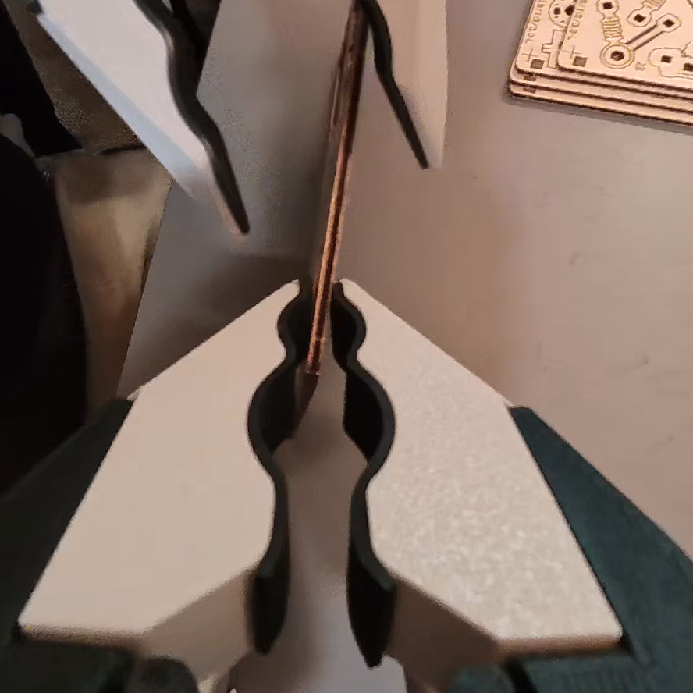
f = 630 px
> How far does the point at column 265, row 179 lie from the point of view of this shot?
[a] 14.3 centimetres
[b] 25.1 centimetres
[b] 25.1 centimetres
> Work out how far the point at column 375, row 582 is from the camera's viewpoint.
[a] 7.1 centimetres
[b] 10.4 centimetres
[a] 7.1 centimetres
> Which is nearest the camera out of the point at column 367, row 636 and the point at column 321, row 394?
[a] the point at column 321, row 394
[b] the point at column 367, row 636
[b] the point at column 367, row 636
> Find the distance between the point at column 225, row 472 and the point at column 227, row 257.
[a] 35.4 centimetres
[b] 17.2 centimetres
[b] 17.2 centimetres
